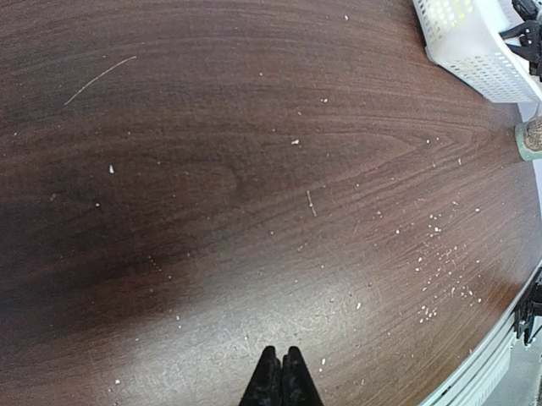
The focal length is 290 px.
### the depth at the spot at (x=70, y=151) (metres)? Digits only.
0.133

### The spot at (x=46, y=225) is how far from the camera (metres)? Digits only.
0.124

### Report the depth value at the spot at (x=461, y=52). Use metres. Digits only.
0.243

